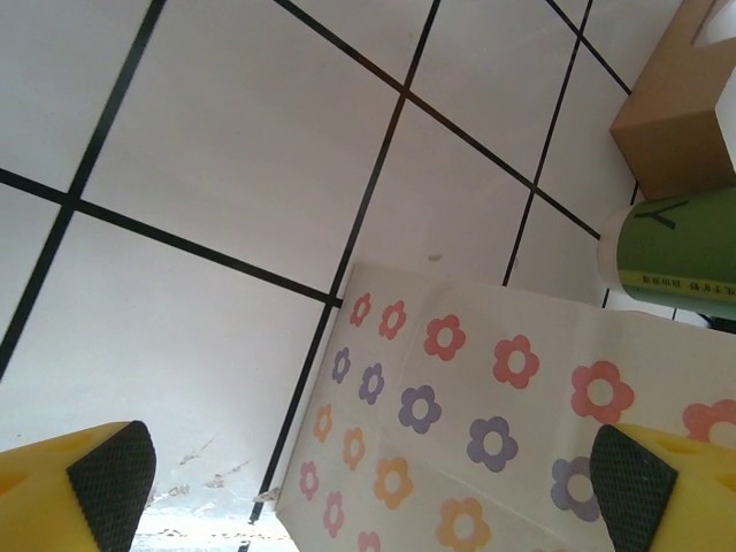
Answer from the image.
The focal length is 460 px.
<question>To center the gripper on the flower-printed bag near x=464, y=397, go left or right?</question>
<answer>right</answer>
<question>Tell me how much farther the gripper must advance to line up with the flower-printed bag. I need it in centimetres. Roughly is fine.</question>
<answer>3 centimetres</answer>
